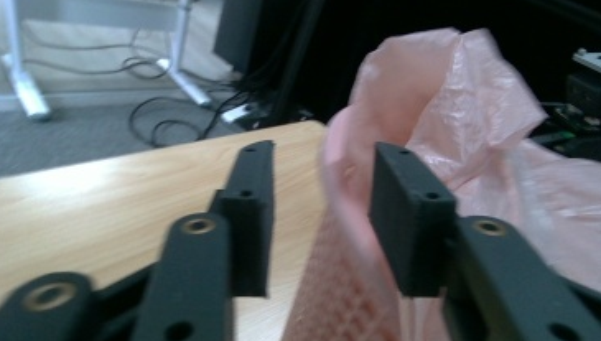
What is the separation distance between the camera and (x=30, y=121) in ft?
4.543

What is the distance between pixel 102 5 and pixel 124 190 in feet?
5.135

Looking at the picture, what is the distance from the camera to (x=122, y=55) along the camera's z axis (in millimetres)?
2054

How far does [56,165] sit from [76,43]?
1064 mm

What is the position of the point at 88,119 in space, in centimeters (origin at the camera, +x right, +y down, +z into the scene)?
(-90.2, -21.7, 151.7)

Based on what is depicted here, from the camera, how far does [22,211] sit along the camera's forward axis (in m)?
0.375

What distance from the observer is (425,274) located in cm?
8.1

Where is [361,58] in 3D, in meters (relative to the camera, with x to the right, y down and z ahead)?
(0.266, -0.488, 1.567)

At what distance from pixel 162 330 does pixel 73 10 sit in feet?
6.361

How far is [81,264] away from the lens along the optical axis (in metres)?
0.352

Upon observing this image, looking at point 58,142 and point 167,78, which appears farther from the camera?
point 167,78

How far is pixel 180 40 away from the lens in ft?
6.465

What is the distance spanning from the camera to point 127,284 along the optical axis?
7.0 centimetres

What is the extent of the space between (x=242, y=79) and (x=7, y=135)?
114.7 cm

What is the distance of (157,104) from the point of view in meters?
1.782

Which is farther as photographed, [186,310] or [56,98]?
[56,98]

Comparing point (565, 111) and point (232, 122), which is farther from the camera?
point (232, 122)

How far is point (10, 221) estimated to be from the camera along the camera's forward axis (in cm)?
36.1

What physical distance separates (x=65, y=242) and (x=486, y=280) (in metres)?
0.412

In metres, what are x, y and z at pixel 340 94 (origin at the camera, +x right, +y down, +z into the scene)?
(0.186, -0.356, 1.691)

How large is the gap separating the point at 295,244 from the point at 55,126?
1.371 meters

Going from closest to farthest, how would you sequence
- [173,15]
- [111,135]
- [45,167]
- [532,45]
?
1. [532,45]
2. [45,167]
3. [111,135]
4. [173,15]

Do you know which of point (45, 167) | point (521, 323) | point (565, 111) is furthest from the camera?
point (45, 167)
